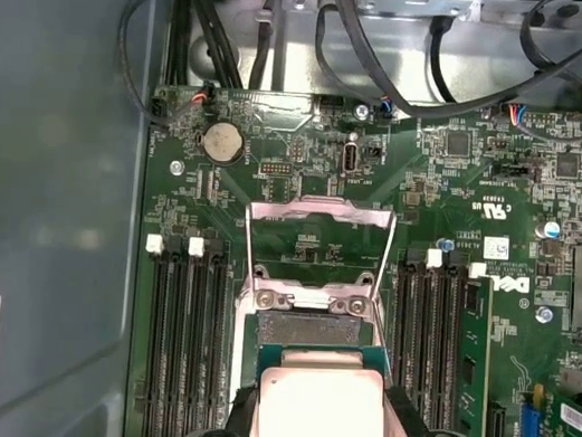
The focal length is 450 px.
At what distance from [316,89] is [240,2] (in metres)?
0.07

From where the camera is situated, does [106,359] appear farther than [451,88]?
No

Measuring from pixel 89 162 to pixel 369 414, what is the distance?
0.14 m

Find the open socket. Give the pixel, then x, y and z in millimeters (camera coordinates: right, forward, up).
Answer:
[308,329], at (9, 224, -56)

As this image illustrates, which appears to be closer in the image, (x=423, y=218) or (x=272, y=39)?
(x=423, y=218)

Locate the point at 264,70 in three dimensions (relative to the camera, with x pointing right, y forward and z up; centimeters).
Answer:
(-1.5, 25.0, 8.3)

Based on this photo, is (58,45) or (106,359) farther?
(106,359)

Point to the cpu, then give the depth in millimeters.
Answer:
(313, 415), 146 millimeters

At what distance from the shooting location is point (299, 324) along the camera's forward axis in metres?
0.22

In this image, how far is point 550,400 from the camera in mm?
205

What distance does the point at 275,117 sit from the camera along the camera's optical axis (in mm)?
233

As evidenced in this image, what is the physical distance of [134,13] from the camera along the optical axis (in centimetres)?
20.7

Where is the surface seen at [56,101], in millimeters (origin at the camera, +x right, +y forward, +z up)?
(-77, 145, 39)

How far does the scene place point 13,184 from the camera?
0.13 m

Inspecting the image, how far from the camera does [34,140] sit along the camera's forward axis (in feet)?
0.44

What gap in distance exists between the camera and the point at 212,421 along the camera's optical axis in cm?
22.3

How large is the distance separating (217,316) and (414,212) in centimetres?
11.5

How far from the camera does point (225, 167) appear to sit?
0.761 ft

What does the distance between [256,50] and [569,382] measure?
23.0 centimetres
